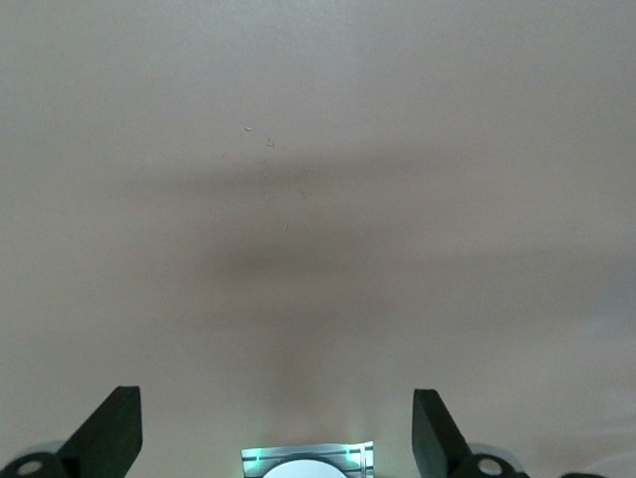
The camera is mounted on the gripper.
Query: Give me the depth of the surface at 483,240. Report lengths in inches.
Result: 22.9 in
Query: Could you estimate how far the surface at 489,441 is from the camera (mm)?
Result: 702 mm
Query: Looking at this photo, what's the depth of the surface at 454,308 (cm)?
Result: 61.4 cm
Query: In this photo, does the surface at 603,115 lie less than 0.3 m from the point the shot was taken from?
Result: nope
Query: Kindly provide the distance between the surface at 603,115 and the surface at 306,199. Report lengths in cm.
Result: 35.7 cm
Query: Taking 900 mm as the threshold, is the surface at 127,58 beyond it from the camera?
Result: nope
